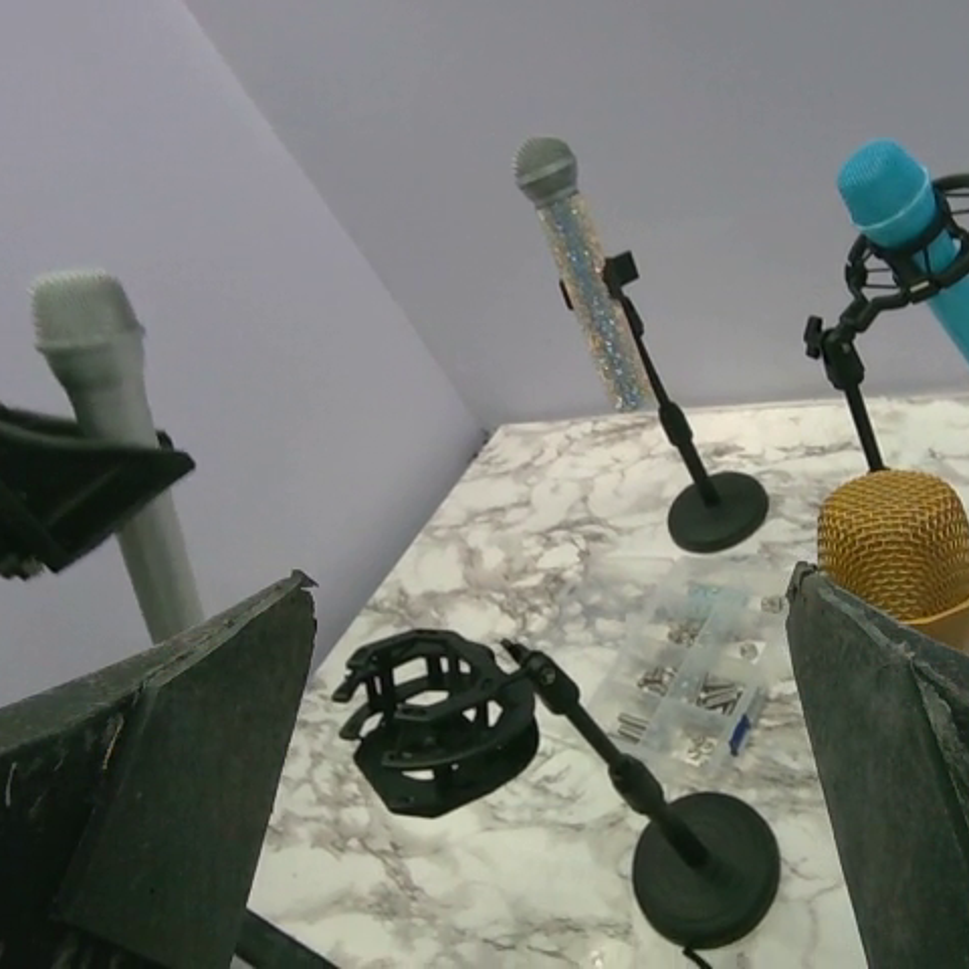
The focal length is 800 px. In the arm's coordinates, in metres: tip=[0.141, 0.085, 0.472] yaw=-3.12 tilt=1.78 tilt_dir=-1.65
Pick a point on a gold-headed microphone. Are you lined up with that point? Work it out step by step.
Gold-headed microphone: at (895, 540)
Going straight down, the gripper lands: below the picture
Offset right in the picture ≈ 0.067 m
Offset up in the picture ≈ 0.056 m
Picture right, in the arm's axes = (cos(yaw), sin(yaw)) = (cos(-3.12), sin(-3.12)) = (-1.000, -0.022)
Picture up, in the arm's axes = (-sin(yaw), cos(yaw)) = (0.022, -1.000)
Move = offset right × picture right + offset up × picture up = 0.067 × (-1.000, -0.022) + 0.056 × (0.022, -1.000) = (-0.066, -0.057) m
Goal = tip + move = (0.141, 0.085) + (-0.066, -0.057) = (0.075, 0.028) m
Distance to move = √((-0.066)² + (-0.057)²) = 0.087 m
Lined up (within 0.02 m)? 0.087 ≥ 0.02, so no
